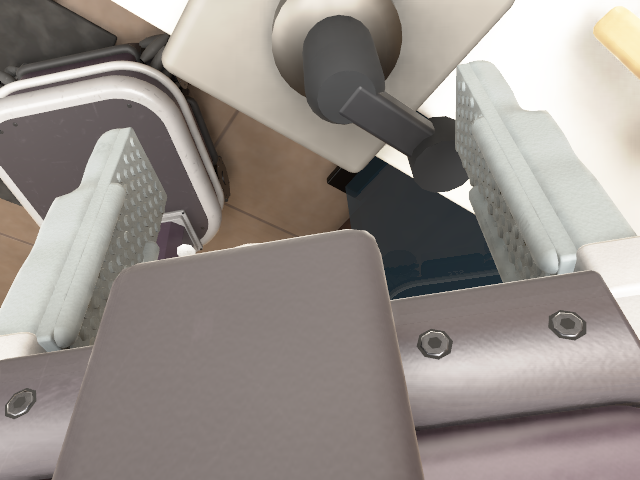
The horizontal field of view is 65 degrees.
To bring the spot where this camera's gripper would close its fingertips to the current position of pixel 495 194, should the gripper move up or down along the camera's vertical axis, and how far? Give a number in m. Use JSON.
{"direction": "down", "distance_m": 0.021}

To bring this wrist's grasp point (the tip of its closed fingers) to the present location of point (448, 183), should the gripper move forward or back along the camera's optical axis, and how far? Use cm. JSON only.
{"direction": "forward", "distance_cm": 3.7}

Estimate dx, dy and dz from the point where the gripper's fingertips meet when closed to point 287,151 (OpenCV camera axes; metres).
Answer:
(-0.079, -0.200, 1.162)

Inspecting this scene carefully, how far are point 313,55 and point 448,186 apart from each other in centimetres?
7.0

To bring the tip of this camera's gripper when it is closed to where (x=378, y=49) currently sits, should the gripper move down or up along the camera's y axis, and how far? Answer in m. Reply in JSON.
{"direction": "up", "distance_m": 0.043}

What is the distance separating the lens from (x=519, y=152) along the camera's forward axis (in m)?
0.110

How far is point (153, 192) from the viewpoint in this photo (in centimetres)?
15.5

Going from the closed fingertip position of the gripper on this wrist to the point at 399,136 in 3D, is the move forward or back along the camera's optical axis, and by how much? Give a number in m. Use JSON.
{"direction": "forward", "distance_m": 0.027}

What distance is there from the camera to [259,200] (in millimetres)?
1429

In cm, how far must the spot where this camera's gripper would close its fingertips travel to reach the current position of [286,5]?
6.5

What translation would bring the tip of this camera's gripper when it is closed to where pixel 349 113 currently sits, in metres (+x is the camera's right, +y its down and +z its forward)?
(0.017, -0.012, 0.019)

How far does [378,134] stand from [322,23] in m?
0.046

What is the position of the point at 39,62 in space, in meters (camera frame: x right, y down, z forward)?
(-0.565, -0.358, 1.014)

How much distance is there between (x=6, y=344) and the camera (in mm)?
94

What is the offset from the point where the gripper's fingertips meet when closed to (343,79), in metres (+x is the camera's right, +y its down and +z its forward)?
(0.014, -0.021, 0.011)

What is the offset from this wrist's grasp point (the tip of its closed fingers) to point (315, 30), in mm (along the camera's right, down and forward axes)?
(5, -45, 30)

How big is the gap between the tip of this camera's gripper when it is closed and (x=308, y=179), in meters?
1.238

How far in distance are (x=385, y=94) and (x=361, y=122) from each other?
1.3 centimetres

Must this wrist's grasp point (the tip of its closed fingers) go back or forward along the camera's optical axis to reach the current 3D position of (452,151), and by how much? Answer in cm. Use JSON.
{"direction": "forward", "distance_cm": 2.6}

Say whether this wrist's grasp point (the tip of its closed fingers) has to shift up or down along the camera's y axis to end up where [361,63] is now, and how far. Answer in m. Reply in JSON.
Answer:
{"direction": "up", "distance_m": 0.026}
